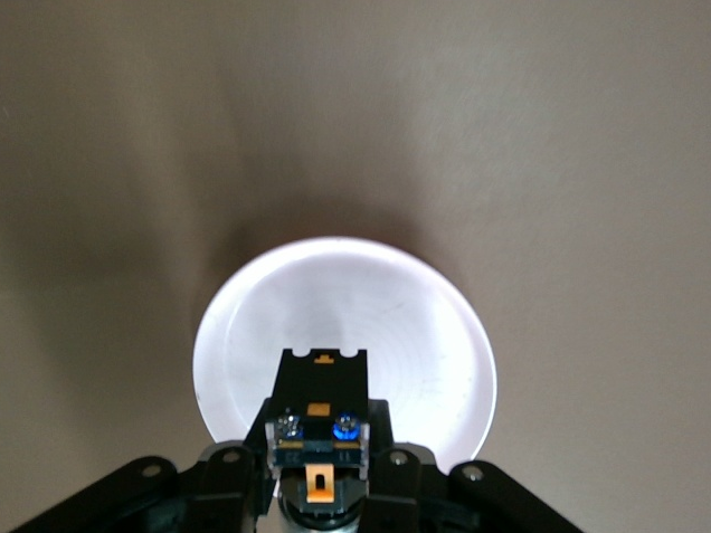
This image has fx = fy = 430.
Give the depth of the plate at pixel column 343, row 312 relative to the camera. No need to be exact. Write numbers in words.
two hundred sixty-six millimetres

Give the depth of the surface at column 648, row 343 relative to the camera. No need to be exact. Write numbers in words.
two hundred fifty-five millimetres

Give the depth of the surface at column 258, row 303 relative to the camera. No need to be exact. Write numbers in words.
two hundred sixty-nine millimetres

